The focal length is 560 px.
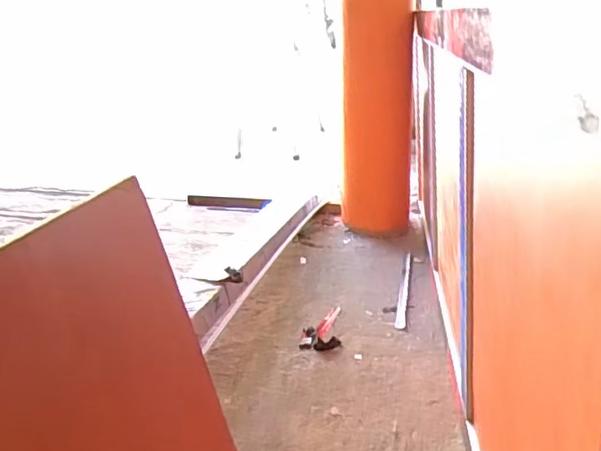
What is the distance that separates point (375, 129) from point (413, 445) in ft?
3.815

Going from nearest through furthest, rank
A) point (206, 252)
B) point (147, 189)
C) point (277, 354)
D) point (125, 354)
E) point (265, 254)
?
1. point (125, 354)
2. point (277, 354)
3. point (265, 254)
4. point (206, 252)
5. point (147, 189)

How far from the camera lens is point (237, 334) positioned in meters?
1.433

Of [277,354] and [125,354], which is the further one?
[277,354]

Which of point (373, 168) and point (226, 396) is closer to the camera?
point (226, 396)

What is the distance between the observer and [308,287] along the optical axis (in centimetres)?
165.2

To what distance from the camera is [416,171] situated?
6.739 feet

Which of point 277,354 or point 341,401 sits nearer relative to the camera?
point 341,401

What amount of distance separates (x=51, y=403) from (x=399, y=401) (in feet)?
3.065

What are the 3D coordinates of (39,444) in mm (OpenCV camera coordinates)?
(-165, 139, 354)

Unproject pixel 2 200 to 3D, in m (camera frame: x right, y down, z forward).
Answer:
(-1.303, -0.107, 2.498)

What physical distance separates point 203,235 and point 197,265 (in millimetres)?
310

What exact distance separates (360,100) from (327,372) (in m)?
0.997

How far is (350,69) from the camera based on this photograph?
6.151ft

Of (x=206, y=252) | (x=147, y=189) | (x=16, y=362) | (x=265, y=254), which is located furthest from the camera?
(x=147, y=189)

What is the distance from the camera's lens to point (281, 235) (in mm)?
1760

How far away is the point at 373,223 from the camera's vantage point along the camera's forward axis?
6.622 feet

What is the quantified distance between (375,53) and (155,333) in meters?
1.531

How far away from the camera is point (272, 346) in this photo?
1391 mm

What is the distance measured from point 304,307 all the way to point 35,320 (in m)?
1.221

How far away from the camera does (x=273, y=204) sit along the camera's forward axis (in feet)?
7.126

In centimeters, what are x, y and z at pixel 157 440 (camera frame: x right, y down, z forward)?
(-12.0, 18.1, 46.6)

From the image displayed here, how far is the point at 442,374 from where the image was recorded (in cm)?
126.5
